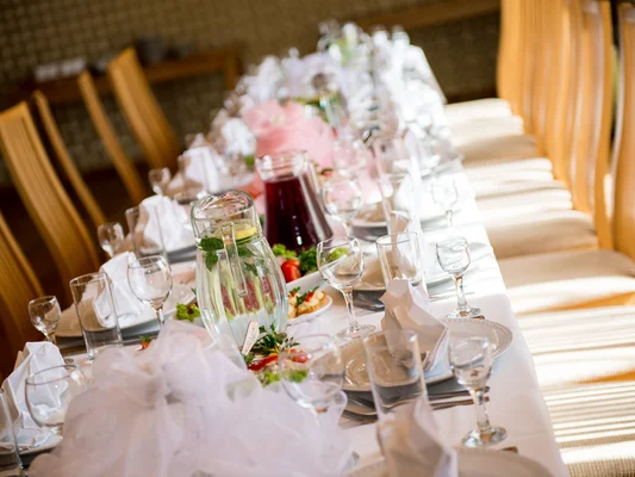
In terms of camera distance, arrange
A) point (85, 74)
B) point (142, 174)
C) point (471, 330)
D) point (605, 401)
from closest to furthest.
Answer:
point (471, 330), point (605, 401), point (85, 74), point (142, 174)

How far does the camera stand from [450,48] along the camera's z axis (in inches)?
301

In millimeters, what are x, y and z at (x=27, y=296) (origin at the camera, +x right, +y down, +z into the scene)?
(-928, 185, 2880)

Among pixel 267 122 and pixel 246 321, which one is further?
pixel 267 122

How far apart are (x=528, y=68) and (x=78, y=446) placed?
12.7ft

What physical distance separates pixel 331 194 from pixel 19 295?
1294 millimetres

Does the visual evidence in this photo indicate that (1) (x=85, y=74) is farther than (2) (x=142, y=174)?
No

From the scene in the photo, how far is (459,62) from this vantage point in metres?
7.64

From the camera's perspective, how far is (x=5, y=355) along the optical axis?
4.36m

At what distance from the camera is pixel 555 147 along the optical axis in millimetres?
3689

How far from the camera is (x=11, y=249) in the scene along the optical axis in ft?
9.46

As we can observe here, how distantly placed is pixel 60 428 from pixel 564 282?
5.16 ft

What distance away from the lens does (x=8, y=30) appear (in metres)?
7.92

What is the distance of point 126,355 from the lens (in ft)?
3.85

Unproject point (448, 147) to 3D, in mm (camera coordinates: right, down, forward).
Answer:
(408, -284, 2802)

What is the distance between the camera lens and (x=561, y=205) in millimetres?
3097

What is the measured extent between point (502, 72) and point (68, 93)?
3878mm

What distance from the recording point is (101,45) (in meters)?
7.92

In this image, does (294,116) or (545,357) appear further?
(294,116)

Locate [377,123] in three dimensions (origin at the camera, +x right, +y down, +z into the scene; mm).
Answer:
(203, -392, 3067)

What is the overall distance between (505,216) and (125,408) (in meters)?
2.12

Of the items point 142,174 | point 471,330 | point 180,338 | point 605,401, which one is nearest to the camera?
point 180,338

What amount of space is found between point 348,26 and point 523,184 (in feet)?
6.27
